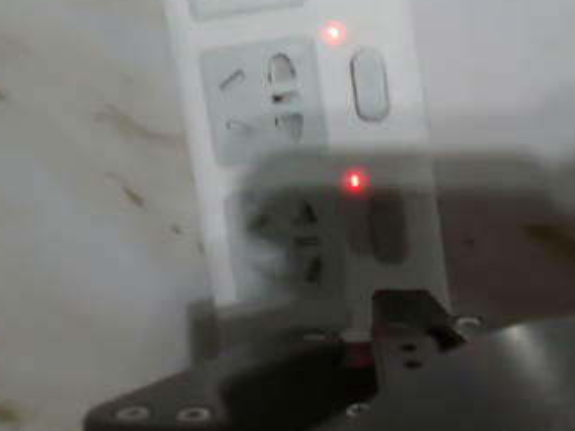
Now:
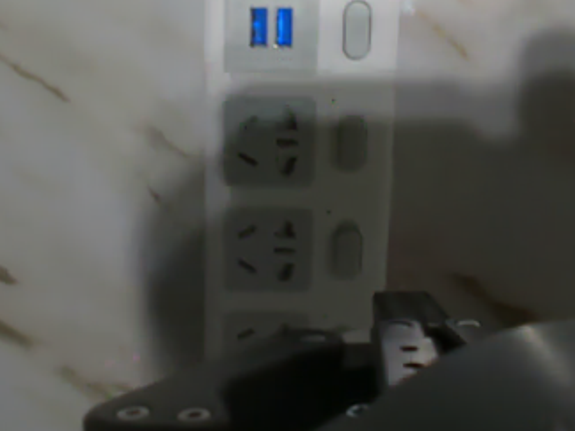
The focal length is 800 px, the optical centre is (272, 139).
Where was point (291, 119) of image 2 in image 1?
[287, 65]
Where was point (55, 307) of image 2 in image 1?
[39, 367]
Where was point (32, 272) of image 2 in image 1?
[3, 327]
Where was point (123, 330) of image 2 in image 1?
[127, 382]
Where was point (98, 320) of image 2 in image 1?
[94, 374]
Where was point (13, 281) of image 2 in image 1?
out of view
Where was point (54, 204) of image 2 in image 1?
[15, 237]
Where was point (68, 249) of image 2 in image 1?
[42, 290]
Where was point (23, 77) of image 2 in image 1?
out of view
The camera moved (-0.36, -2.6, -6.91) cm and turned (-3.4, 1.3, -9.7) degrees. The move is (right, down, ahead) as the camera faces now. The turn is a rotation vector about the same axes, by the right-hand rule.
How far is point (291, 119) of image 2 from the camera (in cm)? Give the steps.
In image 1: (287, 65)
Lens distortion: small
Without the rotation = (287, 65) rotated by (3.4, -1.3, 9.7) degrees = (285, 19)
Parallax in y = 19 - 119 = -100 px
Pixels from centre = 19 - 139 = -120 px
Depth = (focal length * move down - pixels from centre * move ahead) / parallax = (800 * (-2.6) - (-120) * (-6.91)) / (-100) = (-2080 - 829.2) / (-100) = -2909.2 / (-100) = 29.1 cm
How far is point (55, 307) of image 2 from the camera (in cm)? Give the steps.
In image 1: (39, 367)
Lens distortion: small
Without the rotation = (39, 367) rotated by (3.4, -1.3, 9.7) degrees = (-8, 275)
Parallax in x = -8 - 55 = -63 px
Pixels from centre = -8 - 272 = -280 px
Depth = (focal length * move right - pixels from centre * move ahead) / parallax = (800 * (-0.36) - (-280) * (-6.91)) / (-63) = (-288 - 1934.8) / (-63) = -2222.8 / (-63) = 35.3 cm
